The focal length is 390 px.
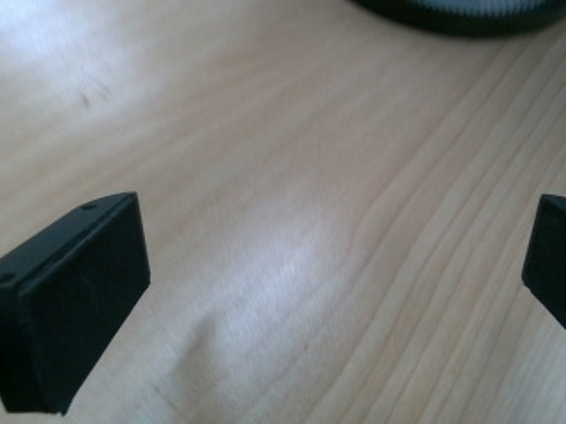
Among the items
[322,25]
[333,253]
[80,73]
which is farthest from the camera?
[322,25]

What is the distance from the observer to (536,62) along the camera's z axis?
0.204 m

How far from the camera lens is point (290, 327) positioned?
0.133m

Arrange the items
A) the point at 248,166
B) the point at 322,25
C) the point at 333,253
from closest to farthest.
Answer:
the point at 333,253 → the point at 248,166 → the point at 322,25

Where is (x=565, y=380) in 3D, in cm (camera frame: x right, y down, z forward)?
(9.6, 5.7, 12.2)

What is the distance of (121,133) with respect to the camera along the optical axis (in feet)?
0.579

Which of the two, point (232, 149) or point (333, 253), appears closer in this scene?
point (333, 253)

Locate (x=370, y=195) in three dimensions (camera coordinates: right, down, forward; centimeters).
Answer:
(3.7, -0.7, 16.0)

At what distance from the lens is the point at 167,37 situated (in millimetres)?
210

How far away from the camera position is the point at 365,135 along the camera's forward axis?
0.177 m

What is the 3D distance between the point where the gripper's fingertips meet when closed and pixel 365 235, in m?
0.043

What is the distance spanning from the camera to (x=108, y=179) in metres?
0.164

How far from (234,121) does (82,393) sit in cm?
12.1

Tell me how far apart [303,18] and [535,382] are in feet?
0.684

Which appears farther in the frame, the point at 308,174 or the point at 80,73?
the point at 80,73

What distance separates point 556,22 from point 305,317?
238mm

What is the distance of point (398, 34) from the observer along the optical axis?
0.704ft

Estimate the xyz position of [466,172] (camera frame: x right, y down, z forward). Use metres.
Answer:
(0.082, -0.018, 0.166)

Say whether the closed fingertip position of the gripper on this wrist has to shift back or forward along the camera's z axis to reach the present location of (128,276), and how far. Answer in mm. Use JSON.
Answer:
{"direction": "back", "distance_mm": 22}

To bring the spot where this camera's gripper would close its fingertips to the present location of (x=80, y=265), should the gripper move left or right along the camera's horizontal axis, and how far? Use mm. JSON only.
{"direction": "left", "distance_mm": 55}

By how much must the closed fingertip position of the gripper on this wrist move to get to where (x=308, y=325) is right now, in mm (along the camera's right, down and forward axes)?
(-9, 38, 23)

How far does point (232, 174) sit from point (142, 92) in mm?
66

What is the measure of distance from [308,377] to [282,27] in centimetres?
18.3

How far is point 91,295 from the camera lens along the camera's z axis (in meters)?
0.075

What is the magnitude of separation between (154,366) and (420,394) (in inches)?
3.41

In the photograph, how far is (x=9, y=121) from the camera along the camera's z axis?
180mm

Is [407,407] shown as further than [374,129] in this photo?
No
